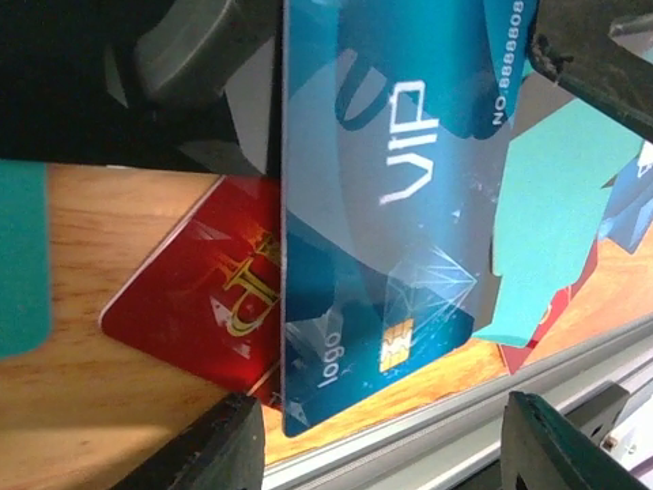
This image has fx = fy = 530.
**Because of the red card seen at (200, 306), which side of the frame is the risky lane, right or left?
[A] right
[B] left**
[B] left

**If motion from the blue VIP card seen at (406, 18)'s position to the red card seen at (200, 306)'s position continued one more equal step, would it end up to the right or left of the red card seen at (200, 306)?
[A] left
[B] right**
[A] left

